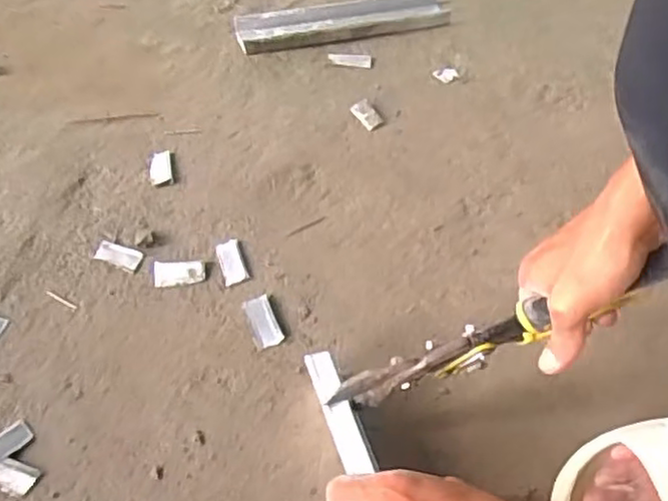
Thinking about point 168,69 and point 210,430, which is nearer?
point 210,430

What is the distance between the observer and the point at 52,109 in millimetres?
699

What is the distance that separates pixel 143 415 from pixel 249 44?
43.5 cm

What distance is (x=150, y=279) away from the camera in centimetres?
57.4

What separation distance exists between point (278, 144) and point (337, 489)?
1.177 feet

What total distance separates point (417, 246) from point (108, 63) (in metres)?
0.42

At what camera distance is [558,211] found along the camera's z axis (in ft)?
2.03

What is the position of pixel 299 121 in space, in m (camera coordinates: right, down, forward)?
(-0.035, -0.131, 0.693)

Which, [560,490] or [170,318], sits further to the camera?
[170,318]

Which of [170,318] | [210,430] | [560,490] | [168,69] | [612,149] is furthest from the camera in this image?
[168,69]

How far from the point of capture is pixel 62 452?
480 mm

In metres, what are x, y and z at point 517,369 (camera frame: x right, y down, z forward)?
(0.140, 0.091, 0.522)

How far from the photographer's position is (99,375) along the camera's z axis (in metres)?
0.52

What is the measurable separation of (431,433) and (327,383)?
0.308ft

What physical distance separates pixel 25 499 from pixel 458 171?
450 millimetres

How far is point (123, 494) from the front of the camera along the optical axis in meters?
0.46

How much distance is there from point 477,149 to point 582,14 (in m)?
0.29

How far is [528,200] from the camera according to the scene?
0.63 meters

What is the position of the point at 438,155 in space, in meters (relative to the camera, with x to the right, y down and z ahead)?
(0.101, -0.092, 0.664)

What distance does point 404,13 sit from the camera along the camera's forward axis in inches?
31.53

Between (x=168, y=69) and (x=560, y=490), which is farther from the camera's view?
(x=168, y=69)

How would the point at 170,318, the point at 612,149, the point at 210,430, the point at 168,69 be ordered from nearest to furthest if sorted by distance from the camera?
1. the point at 210,430
2. the point at 170,318
3. the point at 612,149
4. the point at 168,69

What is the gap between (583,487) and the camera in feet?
1.47
